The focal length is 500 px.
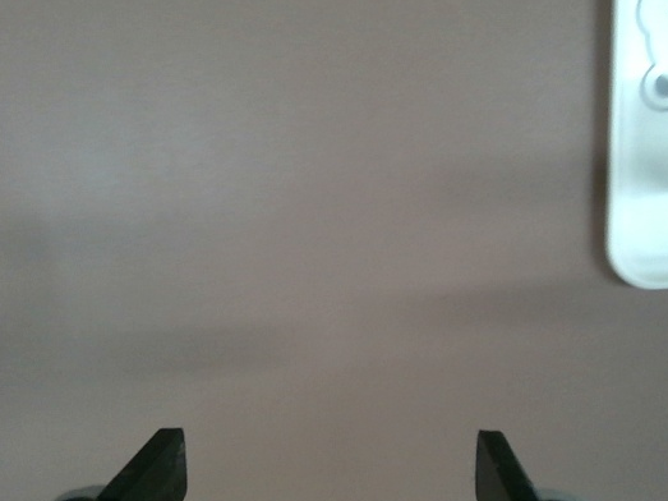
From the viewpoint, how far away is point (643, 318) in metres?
0.338

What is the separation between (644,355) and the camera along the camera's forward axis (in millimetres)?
342

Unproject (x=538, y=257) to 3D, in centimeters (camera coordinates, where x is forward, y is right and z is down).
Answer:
(33.8, 14.3, 0.5)

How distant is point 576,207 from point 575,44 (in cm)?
10.5

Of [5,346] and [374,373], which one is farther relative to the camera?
[5,346]

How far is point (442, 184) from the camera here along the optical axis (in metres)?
0.336

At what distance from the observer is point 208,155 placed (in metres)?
0.347

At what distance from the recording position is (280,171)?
344mm

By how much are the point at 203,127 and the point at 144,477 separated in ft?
0.866

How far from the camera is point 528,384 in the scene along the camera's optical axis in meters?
0.353

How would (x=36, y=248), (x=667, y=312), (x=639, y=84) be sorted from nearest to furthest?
(x=639, y=84), (x=667, y=312), (x=36, y=248)

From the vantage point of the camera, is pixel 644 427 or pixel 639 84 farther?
pixel 644 427

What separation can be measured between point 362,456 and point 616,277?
229mm

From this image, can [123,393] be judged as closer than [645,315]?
No

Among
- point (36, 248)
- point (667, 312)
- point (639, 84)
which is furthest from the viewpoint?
point (36, 248)

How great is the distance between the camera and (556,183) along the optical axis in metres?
0.329

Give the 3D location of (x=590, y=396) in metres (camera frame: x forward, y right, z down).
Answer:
(0.351, 0.190, 0.108)

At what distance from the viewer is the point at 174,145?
348 mm

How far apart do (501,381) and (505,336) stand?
3.5 centimetres

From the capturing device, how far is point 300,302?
1.177 feet

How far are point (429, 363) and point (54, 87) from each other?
1.063 feet

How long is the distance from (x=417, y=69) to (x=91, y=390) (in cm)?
33.6

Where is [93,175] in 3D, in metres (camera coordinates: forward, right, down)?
(0.357, -0.168, -0.052)
